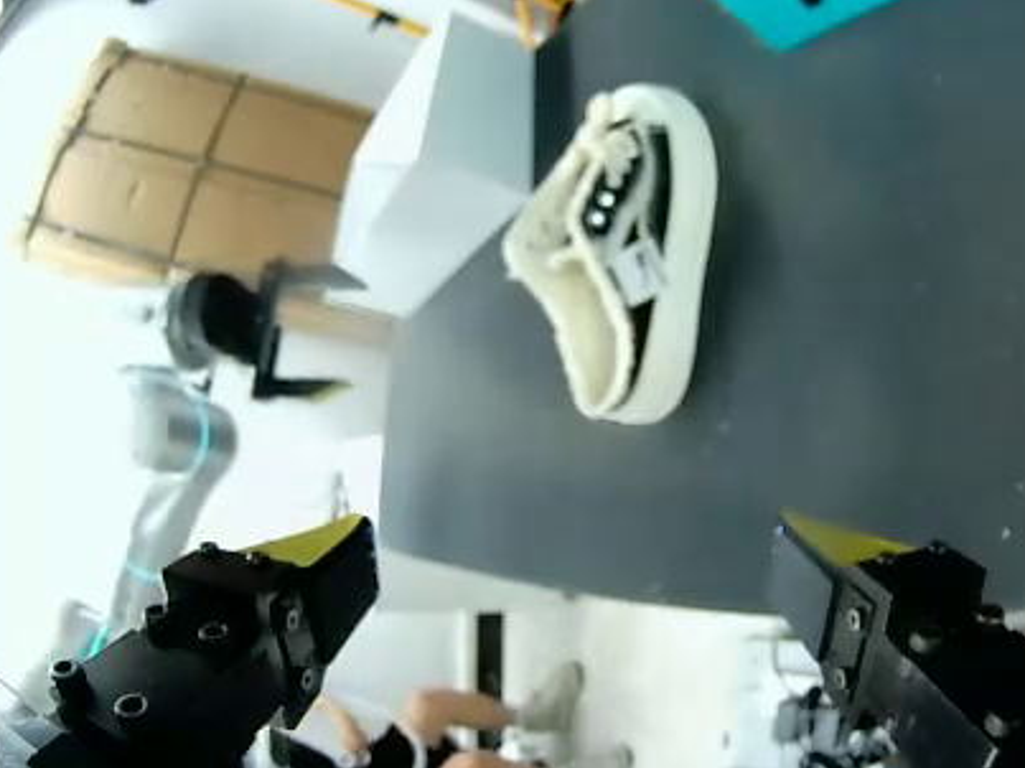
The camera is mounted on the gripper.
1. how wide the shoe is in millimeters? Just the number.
142
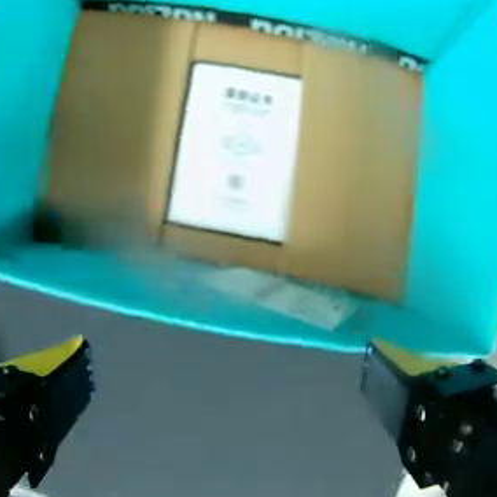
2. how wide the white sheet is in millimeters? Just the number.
112
